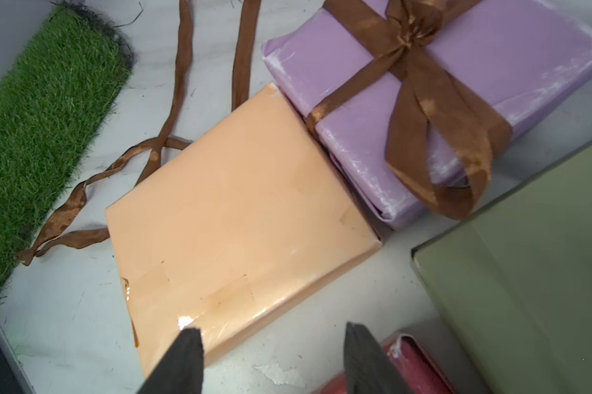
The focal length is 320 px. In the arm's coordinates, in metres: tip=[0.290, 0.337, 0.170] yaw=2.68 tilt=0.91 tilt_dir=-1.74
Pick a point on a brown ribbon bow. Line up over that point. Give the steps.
Brown ribbon bow: at (411, 25)
Where the gripper would land: (346, 322)
Gap right in the picture ≈ 0.062 m
Gap up in the picture ≈ 0.148 m
Picture right, in the arm's axes = (cos(yaw), sin(yaw)) = (cos(2.68), sin(2.68)) = (-0.895, 0.445)
Picture up, in the arm's axes = (-sin(yaw), cos(yaw)) = (-0.445, -0.895)
Move = gap right × picture right + gap up × picture up = 0.062 × (-0.895, 0.445) + 0.148 × (-0.445, -0.895) = (-0.121, -0.105) m
Target = tip + move = (0.290, 0.337) + (-0.121, -0.105) = (0.169, 0.232) m
Length of the move = √((-0.121)² + (-0.105)²) = 0.160 m
Already lined up (within 0.02 m)? 0.160 ≥ 0.02, so no
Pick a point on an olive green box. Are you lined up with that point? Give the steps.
Olive green box: at (586, 279)
Where the gripper would land: (346, 322)
Gap right in the picture ≈ 0.114 m
Gap up in the picture ≈ 0.021 m
Picture right, in the arm's axes = (cos(yaw), sin(yaw)) = (cos(2.68), sin(2.68)) = (-0.895, 0.445)
Picture up, in the arm's axes = (-sin(yaw), cos(yaw)) = (-0.445, -0.895)
Move = gap right × picture right + gap up × picture up = 0.114 × (-0.895, 0.445) + 0.021 × (-0.445, -0.895) = (-0.111, 0.032) m
Target = tip + move = (0.290, 0.337) + (-0.111, 0.032) = (0.179, 0.369) m
Length of the move = √((-0.111)² + 0.032²) = 0.116 m
Lined up (within 0.02 m)? 0.116 ≥ 0.02, so no
